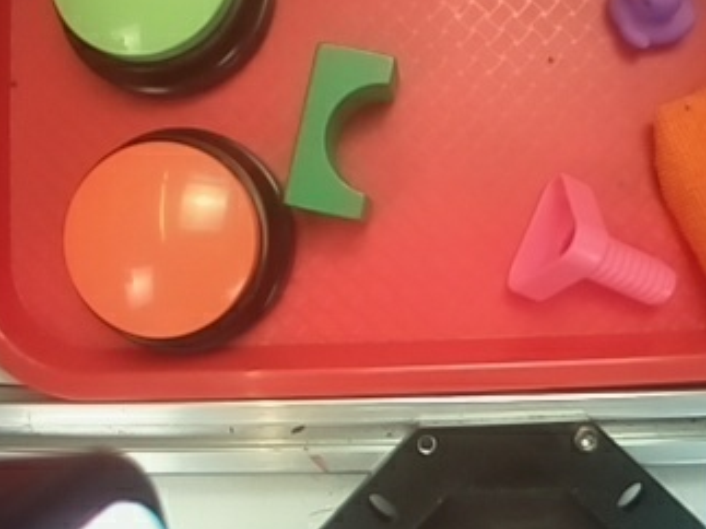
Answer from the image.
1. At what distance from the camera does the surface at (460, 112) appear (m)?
0.287
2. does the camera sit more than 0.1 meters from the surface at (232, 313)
Yes.
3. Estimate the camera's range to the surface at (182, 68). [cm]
28.5
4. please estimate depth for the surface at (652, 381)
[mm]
271
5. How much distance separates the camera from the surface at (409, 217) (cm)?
28.9
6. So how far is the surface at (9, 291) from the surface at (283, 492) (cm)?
13.8
